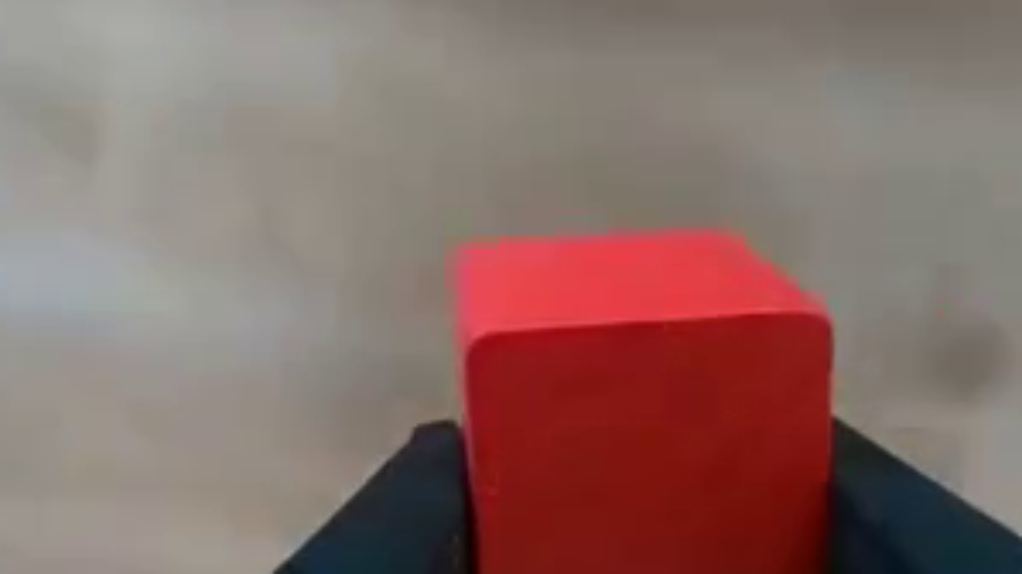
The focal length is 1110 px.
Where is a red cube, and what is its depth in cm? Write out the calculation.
Pixel: (647, 343)
Edges: (468, 450), (830, 431)
Size in the image = sqrt((830 - 468)**2 + (450 - 431)**2) = 362 px
Physical size ~ 2.8 cm
Depth = focal length * physical size / size in the image = 1110 * 2.8 / 362 = 8.6 cm
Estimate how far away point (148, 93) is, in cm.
18.6
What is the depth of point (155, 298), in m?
0.187
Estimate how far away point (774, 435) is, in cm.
8.6
